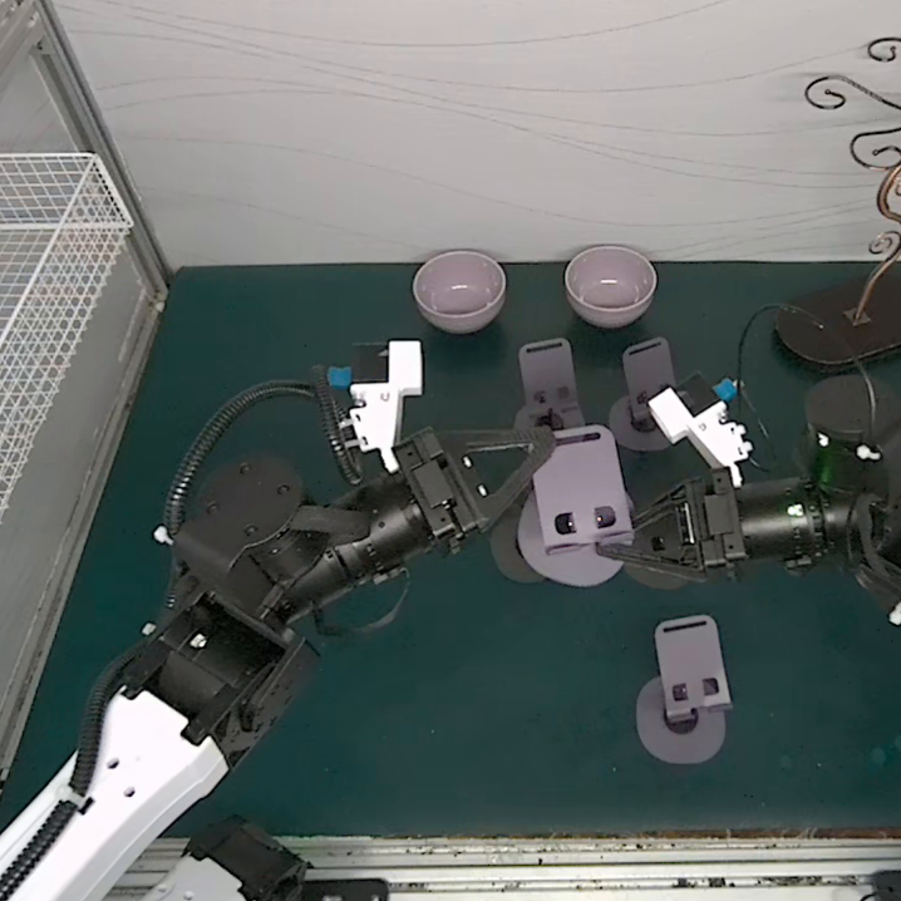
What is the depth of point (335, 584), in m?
0.557
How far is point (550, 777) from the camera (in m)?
0.841
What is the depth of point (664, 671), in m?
0.810
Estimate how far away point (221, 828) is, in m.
0.676
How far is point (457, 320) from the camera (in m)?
1.131
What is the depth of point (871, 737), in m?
0.860
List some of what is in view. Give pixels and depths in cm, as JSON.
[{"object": "brown metal jewelry stand", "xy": [838, 325], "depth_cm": 116.5}]
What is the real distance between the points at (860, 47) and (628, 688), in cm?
73.2
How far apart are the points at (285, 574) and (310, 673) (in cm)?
7.5
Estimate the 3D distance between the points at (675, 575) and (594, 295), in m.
0.584
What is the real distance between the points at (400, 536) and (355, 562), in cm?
3.1
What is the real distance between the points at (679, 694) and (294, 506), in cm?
45.6
